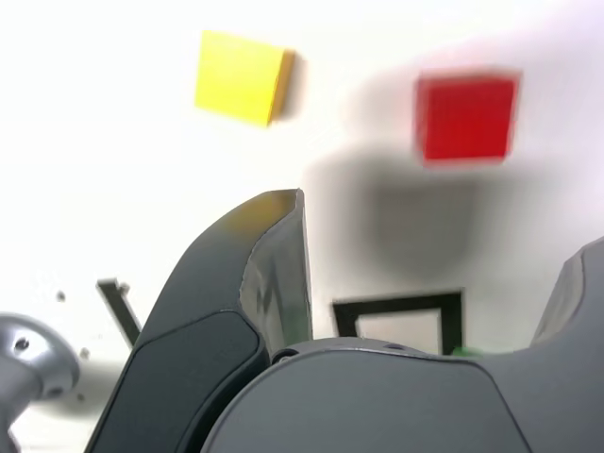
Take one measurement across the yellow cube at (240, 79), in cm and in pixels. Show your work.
True size ≈ 3.8 cm
Opposite edges: (231, 117), (251, 40)
Size in pixels = sqrt((251 - 231)^2 + (117 - 40)^2) = 80 px
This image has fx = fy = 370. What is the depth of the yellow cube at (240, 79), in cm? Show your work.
Distance = focal length * true size / size in pixels = 370 * 3.8 / 80 = 17.6 cm
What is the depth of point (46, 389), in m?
0.35
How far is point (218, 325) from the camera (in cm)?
7.2
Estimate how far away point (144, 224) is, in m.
0.27
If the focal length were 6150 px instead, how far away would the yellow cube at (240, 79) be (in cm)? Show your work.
Distance = focal length * true size / size in pixels = 6150 * 3.8 / 80 = 292.1 cm
